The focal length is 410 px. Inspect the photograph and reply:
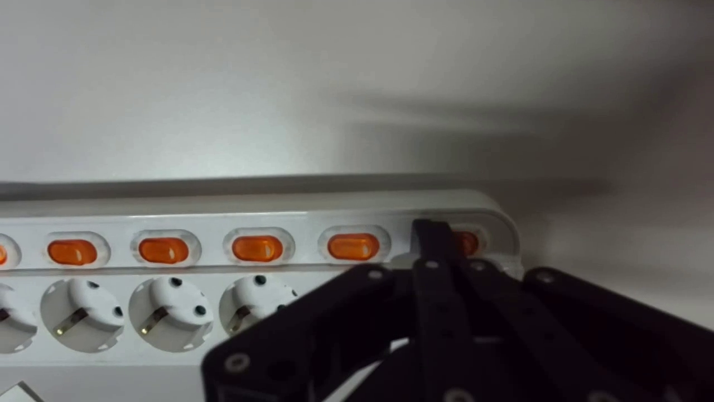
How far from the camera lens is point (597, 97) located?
19.2 centimetres

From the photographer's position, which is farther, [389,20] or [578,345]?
[389,20]

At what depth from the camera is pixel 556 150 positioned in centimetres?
20.0

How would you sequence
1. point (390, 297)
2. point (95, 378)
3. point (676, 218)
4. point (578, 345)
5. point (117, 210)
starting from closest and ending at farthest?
point (578, 345)
point (390, 297)
point (117, 210)
point (676, 218)
point (95, 378)

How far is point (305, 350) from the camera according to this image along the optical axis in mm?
92

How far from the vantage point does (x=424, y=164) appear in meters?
0.205

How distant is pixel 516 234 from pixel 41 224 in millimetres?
206

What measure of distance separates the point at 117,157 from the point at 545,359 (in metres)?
0.213

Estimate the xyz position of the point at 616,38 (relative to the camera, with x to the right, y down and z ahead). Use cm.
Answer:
(11.6, -7.4, 18.5)

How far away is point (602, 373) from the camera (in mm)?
76

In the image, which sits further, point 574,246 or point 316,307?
point 574,246

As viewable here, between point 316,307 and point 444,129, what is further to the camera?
point 444,129

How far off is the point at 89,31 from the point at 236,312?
0.150 metres

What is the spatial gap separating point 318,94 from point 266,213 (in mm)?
64

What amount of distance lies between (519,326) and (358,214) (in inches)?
3.52

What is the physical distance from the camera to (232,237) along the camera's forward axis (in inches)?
6.96

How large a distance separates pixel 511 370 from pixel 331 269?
10.2 cm

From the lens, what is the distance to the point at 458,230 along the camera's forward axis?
0.169m

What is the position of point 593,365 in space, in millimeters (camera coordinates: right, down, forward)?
(44, 31, 78)

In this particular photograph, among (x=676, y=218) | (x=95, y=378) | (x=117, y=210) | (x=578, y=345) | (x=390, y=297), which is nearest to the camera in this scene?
(x=578, y=345)

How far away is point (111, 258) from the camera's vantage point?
0.605 ft

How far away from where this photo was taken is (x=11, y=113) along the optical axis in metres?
0.205

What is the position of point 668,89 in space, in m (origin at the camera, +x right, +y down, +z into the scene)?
(0.143, -0.053, 0.190)
